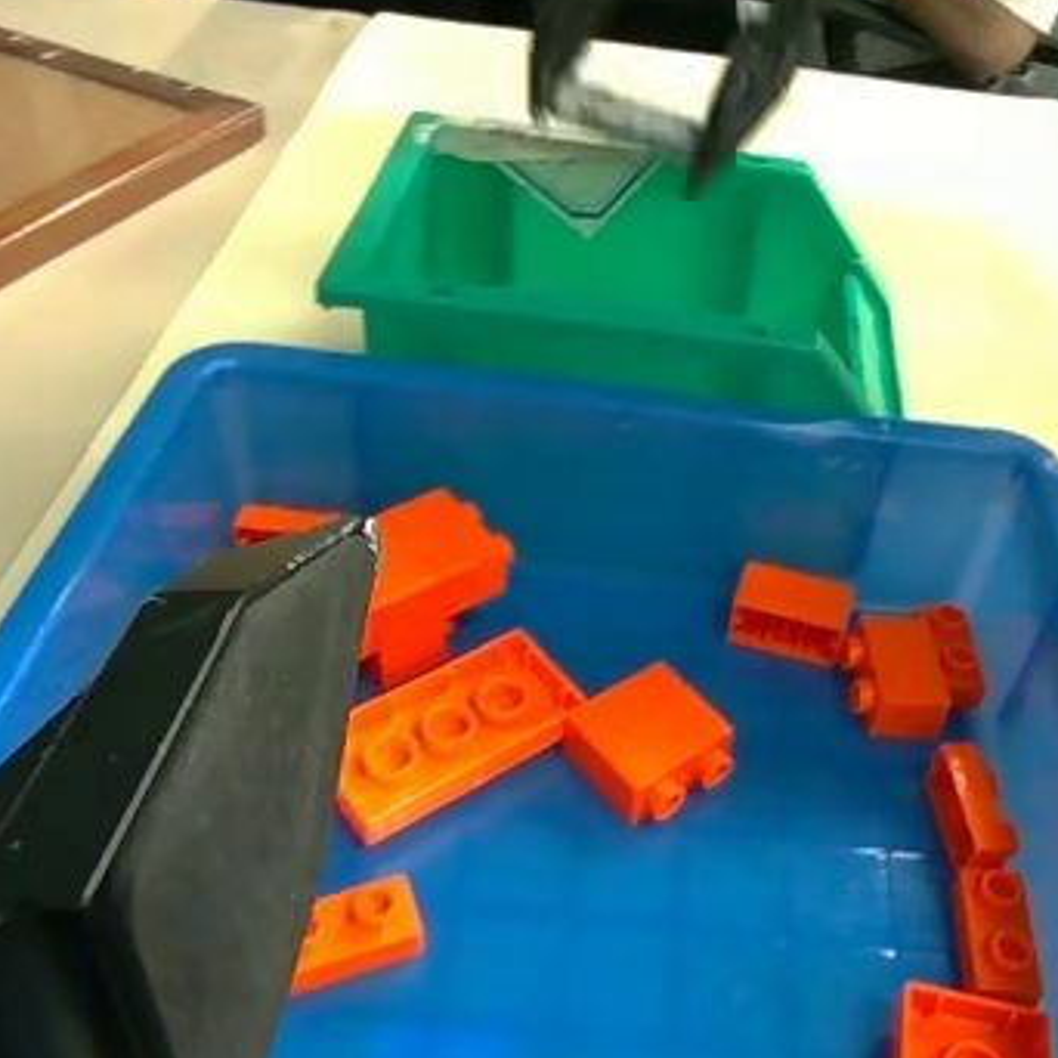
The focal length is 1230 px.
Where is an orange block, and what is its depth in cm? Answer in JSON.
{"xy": [648, 744], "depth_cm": 28.1}
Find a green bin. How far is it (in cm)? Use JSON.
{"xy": [505, 249], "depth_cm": 42.4}
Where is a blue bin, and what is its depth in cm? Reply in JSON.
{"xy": [635, 1000], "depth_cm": 24.8}
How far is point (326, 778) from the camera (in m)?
0.088
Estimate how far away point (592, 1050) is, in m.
0.239
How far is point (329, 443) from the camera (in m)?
0.323
